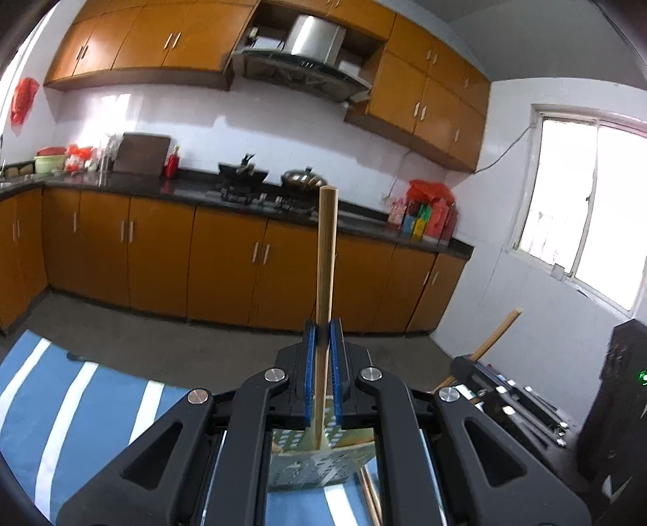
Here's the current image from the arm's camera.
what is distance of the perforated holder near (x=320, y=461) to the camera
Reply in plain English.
The z-distance from the camera to the perforated holder near (x=320, y=461) is 18.7 cm.

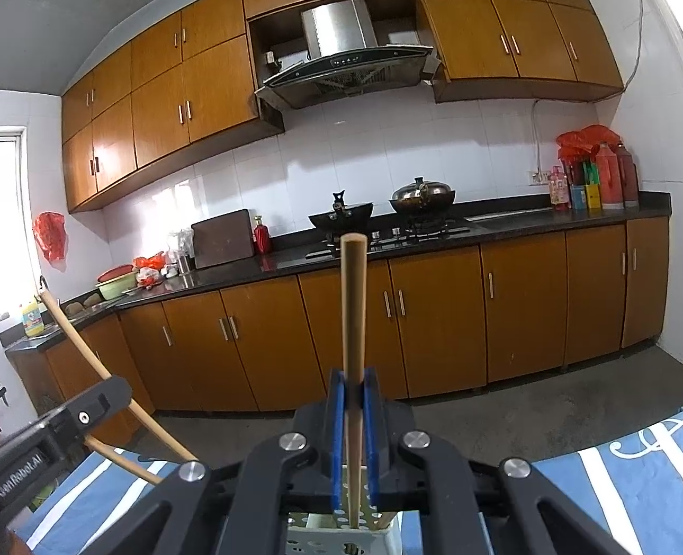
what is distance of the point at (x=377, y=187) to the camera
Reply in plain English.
The z-distance from the camera to the point at (x=377, y=187) is 178.4 cm.

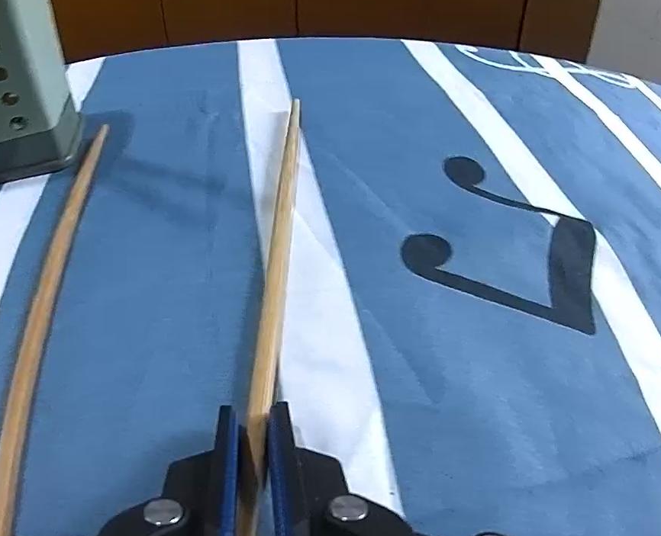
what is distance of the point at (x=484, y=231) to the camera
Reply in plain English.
The z-distance from the camera to the point at (x=484, y=231) is 19.6 cm.

